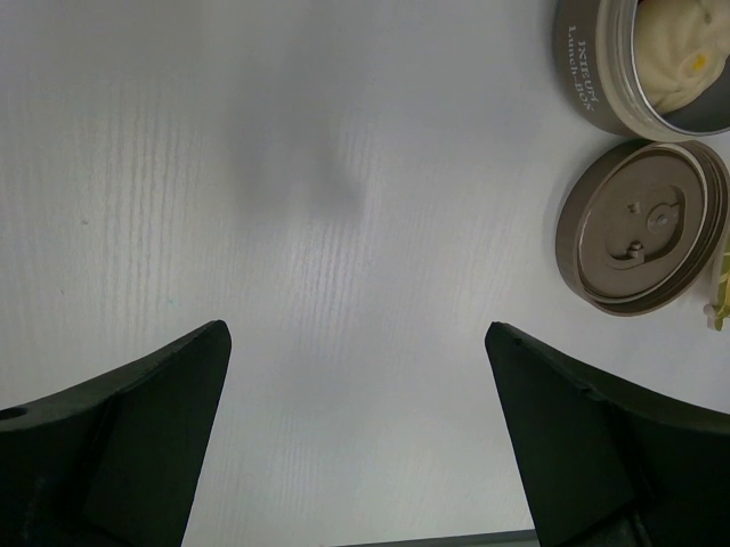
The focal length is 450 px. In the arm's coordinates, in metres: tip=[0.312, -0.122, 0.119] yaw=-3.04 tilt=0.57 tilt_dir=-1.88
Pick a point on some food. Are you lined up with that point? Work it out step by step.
Food: pixel (680, 34)
Where the gripper would land: (315, 247)
Gap right in the picture ~ 0.167 m
Gap up in the picture ~ 0.107 m
Picture right, in the arm's axes = (cos(yaw), sin(yaw)) = (cos(-3.04), sin(-3.04)) = (-0.995, -0.101)
Picture up, in the arm's axes = (-sin(yaw), cos(yaw)) = (0.101, -0.995)
Move = gap right * picture right + gap up * picture up = 0.167 * (-0.995, -0.101) + 0.107 * (0.101, -0.995) = (-0.155, -0.123) m
New position = tip + move = (0.312, -0.122) + (-0.155, -0.123) = (0.157, -0.245) m
Distance to move = sqrt((-0.155)**2 + (-0.123)**2) = 0.198 m
Lined up (within 0.02 m)? 0.198 >= 0.02, so no
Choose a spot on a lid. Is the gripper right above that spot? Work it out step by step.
Lid: pixel (642, 222)
Where the gripper would land: (315, 247)
Gap right in the picture ~ 0.216 m
Gap up in the picture ~ 0.005 m
Picture right, in the arm's axes = (cos(yaw), sin(yaw)) = (cos(-3.04), sin(-3.04)) = (-0.995, -0.101)
Picture up, in the arm's axes = (-sin(yaw), cos(yaw)) = (0.101, -0.995)
Move = gap right * picture right + gap up * picture up = 0.216 * (-0.995, -0.101) + 0.005 * (0.101, -0.995) = (-0.214, -0.027) m
New position = tip + move = (0.312, -0.122) + (-0.214, -0.027) = (0.098, -0.149) m
Distance to move = sqrt((-0.214)**2 + (-0.027)**2) = 0.216 m
Lined up (within 0.02 m)? 0.216 >= 0.02, so no
